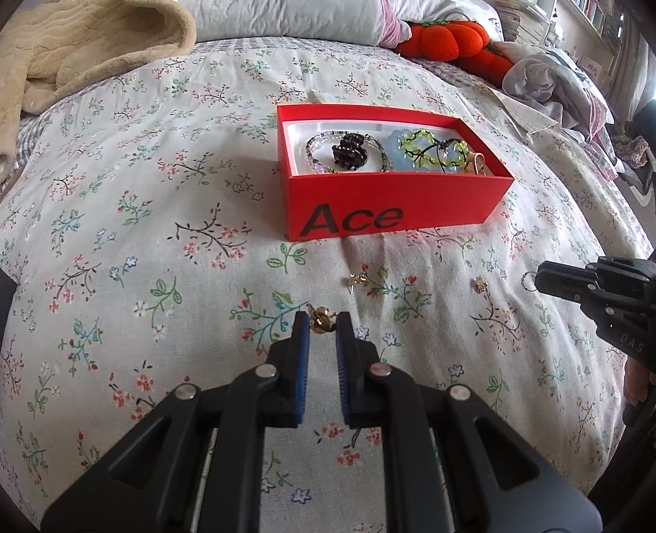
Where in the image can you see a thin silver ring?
(527, 280)

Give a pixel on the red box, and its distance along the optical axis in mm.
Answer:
[391,208], 165 mm

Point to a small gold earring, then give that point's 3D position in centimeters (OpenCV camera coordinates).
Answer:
(320, 318), at (-0.3, 2.5, 12.4)

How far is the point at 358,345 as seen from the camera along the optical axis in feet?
0.308

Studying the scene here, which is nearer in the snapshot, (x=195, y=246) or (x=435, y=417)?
(x=435, y=417)

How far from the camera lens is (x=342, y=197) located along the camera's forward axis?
0.485ft

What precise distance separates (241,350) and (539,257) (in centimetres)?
27.3

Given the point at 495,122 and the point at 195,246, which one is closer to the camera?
the point at 195,246

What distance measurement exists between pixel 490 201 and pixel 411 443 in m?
0.197

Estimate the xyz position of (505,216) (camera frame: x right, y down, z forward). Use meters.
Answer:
(0.178, -0.048, 0.215)

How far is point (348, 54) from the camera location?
14.43 inches

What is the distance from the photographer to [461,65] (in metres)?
0.579

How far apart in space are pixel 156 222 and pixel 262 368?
5.65 inches

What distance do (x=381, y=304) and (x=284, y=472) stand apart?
112 mm

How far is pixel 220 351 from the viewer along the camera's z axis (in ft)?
0.423

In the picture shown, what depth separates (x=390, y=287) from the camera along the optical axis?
0.163m

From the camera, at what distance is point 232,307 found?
144 mm

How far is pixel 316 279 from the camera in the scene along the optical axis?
0.533 ft

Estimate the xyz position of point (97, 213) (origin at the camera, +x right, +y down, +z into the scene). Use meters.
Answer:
(-0.197, -0.043, 0.155)

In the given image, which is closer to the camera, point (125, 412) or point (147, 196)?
point (125, 412)

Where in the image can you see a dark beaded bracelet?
(347,151)

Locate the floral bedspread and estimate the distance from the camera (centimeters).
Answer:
(162, 225), 15.7 centimeters
